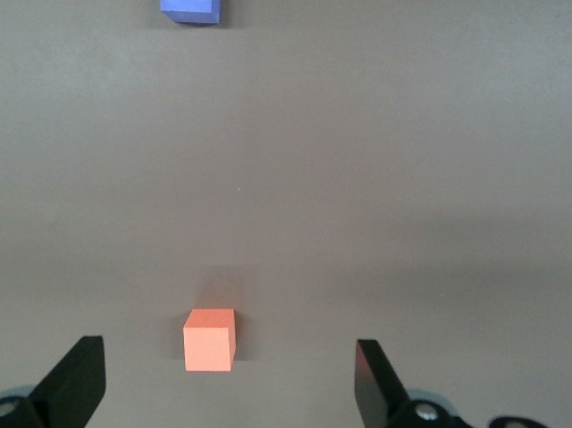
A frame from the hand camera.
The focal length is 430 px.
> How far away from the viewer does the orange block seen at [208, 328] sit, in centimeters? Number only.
55.9
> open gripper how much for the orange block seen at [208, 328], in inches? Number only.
2.6
